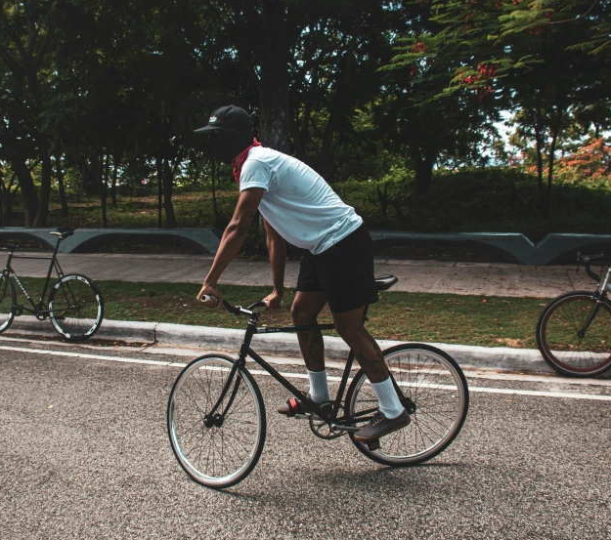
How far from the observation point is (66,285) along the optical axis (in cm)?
704

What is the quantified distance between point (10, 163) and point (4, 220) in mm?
3493

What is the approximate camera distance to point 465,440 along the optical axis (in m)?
4.08

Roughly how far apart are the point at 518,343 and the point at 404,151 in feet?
34.3

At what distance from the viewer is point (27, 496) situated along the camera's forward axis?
3.42 meters

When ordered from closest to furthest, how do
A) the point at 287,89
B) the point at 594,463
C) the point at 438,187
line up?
the point at 594,463 < the point at 287,89 < the point at 438,187

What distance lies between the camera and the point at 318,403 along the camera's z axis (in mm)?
3707

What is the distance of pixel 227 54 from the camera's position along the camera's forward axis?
1479 cm

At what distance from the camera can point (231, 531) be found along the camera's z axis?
305 cm

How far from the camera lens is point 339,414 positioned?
370cm

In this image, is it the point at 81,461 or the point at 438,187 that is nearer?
the point at 81,461

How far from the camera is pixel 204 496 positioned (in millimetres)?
3425

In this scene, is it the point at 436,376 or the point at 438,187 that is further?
the point at 438,187

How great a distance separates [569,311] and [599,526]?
279 cm

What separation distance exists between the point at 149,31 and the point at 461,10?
795 centimetres

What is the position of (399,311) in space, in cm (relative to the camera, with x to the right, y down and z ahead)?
(117, 51, 752)

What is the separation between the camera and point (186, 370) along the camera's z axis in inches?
139

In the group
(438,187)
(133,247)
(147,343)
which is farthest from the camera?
(438,187)

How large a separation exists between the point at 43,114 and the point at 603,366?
41.2 ft

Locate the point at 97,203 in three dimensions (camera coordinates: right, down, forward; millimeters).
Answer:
(-8248, -2634, 23907)

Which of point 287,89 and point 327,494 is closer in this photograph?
point 327,494

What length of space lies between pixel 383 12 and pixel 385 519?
12375 mm

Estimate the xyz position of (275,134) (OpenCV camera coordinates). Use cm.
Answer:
(-60, -271, 1203)
